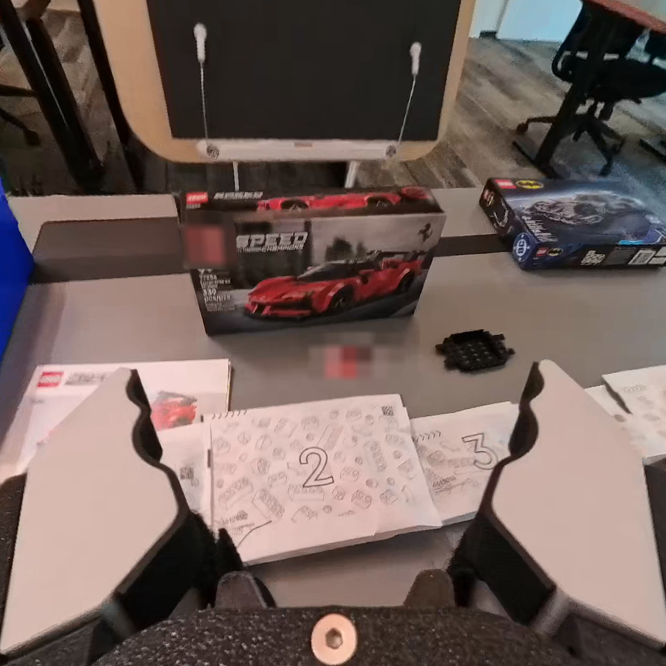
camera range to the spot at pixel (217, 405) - 38.3 cm.
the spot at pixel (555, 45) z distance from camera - 446.9 cm.
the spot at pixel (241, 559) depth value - 27.4 cm.
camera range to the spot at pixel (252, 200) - 38.4 cm.
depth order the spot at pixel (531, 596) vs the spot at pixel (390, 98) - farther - The spot at pixel (390, 98).
